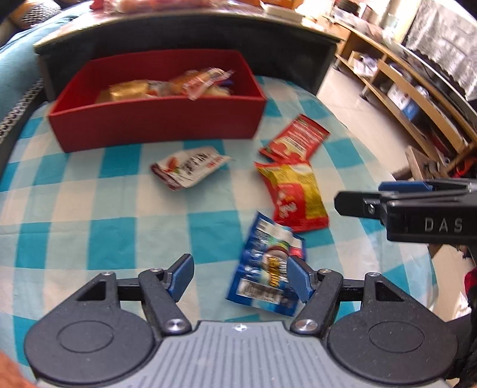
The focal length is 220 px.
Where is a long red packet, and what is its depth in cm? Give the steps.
Location: (294, 140)
Edges: (280, 132), (312, 155)
Apparent span = √((312 − 280)² + (155 − 132)²) = 39 px
Actual span ≈ 5.7 cm
Depth = focal length × actual span / apparent span = 220 × 5.7 / 39 = 32.2 cm
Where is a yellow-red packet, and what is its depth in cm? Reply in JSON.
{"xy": [294, 194], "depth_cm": 23.8}
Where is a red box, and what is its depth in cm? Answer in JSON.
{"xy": [155, 119], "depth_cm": 23.9}
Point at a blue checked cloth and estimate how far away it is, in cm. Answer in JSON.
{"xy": [89, 215], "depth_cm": 20.2}
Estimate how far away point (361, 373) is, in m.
0.035
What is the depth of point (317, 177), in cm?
29.4
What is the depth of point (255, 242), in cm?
21.3
